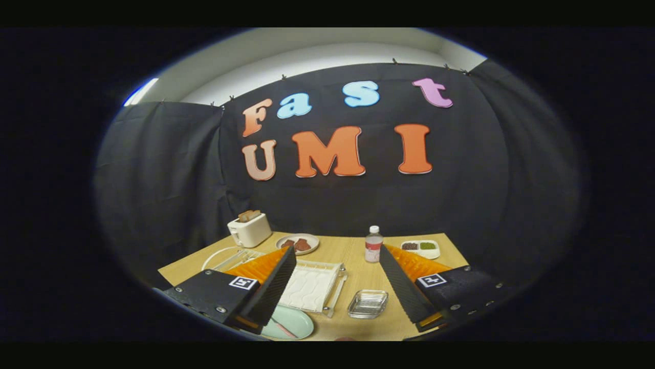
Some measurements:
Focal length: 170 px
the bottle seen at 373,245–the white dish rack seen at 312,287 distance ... 0.244m.
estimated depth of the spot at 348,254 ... 0.615m.
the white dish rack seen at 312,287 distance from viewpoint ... 0.424m.
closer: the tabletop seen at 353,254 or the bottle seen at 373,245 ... The bottle.
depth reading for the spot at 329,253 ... 0.634m.
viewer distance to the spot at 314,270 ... 0.509m.
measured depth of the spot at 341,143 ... 0.709m.
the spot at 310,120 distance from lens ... 0.730m.
